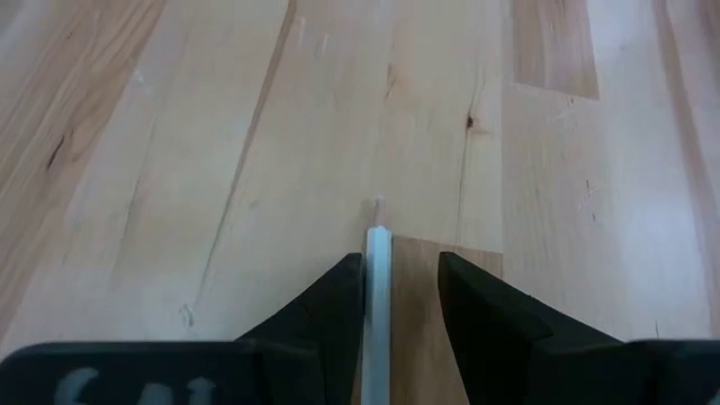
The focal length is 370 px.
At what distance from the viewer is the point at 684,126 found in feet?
0.423

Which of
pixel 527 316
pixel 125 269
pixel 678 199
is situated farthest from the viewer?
pixel 678 199

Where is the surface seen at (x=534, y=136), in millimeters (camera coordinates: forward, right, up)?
(119, 56, 23)

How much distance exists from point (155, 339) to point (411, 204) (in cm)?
7.3

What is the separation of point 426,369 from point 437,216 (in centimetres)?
4.1

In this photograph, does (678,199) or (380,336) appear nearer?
(380,336)

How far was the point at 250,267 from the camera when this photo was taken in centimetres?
9.4

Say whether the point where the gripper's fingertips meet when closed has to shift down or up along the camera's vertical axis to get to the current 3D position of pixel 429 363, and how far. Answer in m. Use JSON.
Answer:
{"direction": "down", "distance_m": 0.021}

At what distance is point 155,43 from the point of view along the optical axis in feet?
0.366

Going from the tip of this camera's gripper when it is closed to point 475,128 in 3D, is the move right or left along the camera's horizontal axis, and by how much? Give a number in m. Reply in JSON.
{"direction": "right", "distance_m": 0.026}

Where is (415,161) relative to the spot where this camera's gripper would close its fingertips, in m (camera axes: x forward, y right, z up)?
(0.000, 0.006, 0.032)

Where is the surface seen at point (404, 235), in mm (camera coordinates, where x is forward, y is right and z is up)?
(102, 11, -8)

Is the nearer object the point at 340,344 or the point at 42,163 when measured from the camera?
the point at 340,344

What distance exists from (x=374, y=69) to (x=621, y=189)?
89mm

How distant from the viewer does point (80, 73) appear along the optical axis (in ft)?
0.344

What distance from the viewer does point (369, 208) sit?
0.103m

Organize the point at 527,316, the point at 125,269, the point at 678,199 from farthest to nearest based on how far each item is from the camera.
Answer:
the point at 678,199 > the point at 125,269 > the point at 527,316

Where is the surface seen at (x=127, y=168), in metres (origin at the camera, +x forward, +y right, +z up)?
(0.098, -0.064, 0.010)

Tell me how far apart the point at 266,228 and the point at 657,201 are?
0.123 m

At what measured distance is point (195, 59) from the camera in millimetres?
112

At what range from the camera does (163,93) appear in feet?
0.349

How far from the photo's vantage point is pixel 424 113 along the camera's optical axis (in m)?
0.116

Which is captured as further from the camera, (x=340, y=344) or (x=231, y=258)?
(x=231, y=258)

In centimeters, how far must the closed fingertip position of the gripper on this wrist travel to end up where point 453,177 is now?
3.3

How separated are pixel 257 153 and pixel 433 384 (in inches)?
3.05

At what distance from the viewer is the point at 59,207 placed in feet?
0.302

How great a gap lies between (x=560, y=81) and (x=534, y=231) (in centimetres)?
5.9
